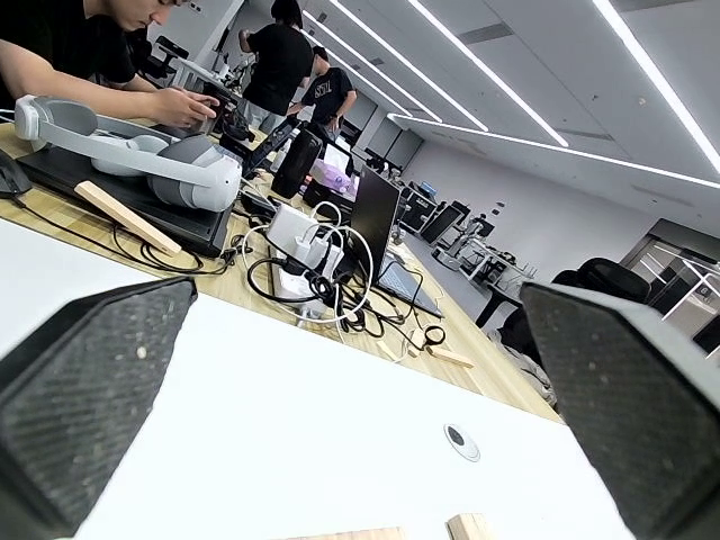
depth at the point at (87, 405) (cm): 5.6
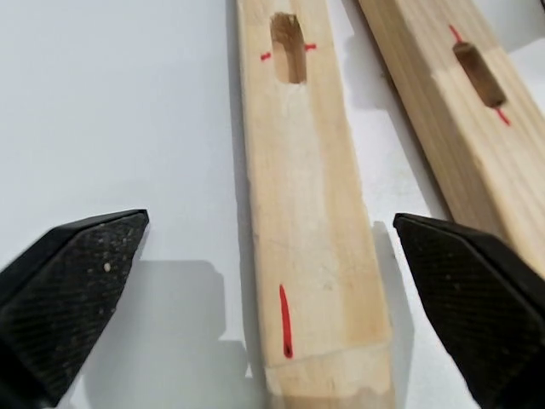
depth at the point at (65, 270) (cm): 6.0
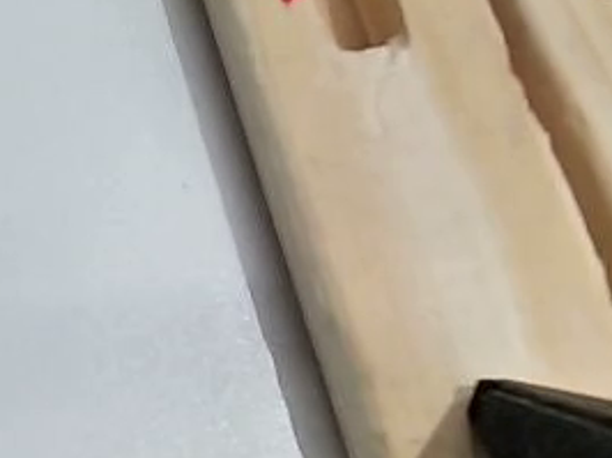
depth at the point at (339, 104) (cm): 11.5
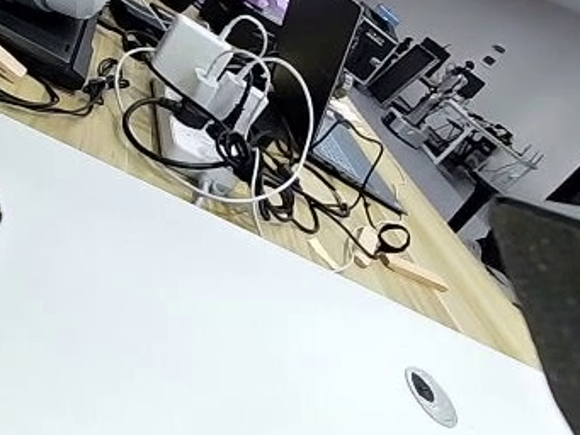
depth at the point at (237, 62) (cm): 59.1
